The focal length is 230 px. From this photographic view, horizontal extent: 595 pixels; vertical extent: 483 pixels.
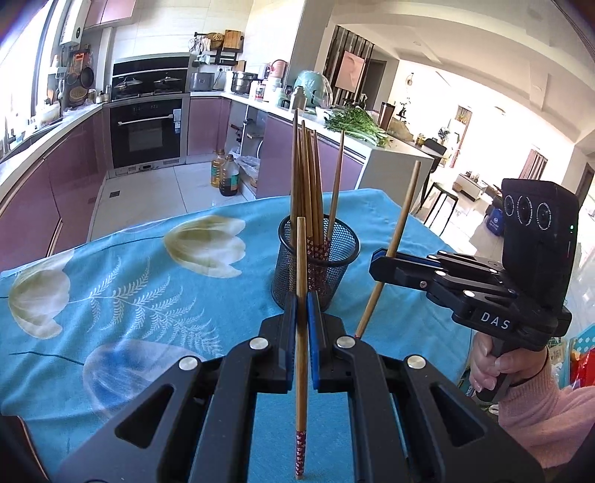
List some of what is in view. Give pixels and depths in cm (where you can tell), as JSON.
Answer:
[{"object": "mesh cup", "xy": [316, 260]}, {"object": "blue cloth", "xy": [130, 279], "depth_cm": 22.6}]

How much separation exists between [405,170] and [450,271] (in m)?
0.92

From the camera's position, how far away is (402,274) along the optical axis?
0.14m

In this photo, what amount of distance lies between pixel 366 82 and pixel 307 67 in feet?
8.77

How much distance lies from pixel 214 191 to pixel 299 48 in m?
1.41

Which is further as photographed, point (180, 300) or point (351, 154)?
point (351, 154)

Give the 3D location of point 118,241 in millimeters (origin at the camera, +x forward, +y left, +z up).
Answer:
(251, 258, -3)

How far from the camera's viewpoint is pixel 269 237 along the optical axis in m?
0.36

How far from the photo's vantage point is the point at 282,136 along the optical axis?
3.918 feet

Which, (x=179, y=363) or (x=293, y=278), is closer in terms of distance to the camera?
(x=179, y=363)

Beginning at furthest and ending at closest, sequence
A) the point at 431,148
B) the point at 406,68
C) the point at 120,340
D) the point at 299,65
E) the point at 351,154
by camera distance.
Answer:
the point at 406,68 > the point at 431,148 > the point at 299,65 > the point at 351,154 > the point at 120,340

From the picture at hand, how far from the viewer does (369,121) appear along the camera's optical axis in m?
0.83

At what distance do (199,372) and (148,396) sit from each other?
2.0cm

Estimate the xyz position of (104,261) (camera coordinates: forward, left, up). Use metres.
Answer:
(0.223, 0.263, -0.030)

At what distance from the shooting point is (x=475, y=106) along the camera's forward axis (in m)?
3.42

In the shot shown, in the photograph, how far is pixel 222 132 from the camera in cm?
208.5

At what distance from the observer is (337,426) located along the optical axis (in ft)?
0.53

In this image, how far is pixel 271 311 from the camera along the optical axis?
25.7 centimetres
